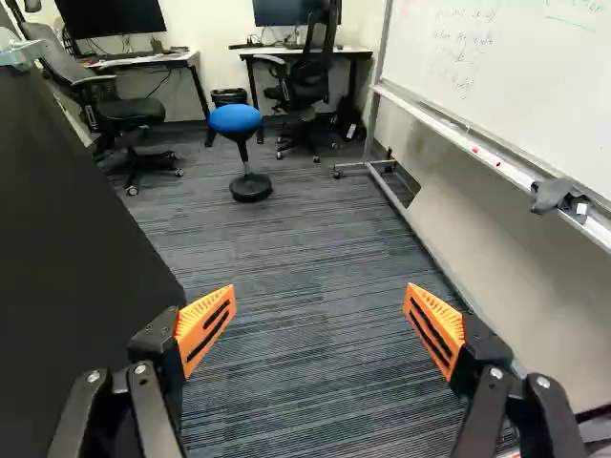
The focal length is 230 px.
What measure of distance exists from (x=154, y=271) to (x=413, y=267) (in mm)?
1254

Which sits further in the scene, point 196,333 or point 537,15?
point 537,15

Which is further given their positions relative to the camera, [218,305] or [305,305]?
[305,305]

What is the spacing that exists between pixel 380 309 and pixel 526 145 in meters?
0.824

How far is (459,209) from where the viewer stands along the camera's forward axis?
1.149 meters

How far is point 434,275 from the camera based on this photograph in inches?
49.02

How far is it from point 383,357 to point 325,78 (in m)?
2.183

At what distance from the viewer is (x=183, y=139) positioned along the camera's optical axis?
256.2 cm

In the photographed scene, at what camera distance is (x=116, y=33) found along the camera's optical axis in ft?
6.530

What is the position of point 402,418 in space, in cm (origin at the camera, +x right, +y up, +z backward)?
(31.5, -64.3, -79.9)

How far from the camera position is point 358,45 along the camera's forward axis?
2494mm

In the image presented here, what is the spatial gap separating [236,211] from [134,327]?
1097mm

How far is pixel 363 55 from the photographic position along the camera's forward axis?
221.1 centimetres

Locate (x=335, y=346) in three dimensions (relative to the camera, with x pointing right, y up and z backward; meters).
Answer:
(0.092, -0.464, -0.973)

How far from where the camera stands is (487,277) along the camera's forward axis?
100.8 cm

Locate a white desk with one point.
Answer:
(297, 50)

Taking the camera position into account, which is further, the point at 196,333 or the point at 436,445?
the point at 436,445

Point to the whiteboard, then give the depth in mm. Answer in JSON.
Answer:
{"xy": [505, 76], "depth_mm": 715}

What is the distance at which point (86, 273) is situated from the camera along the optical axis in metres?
0.514
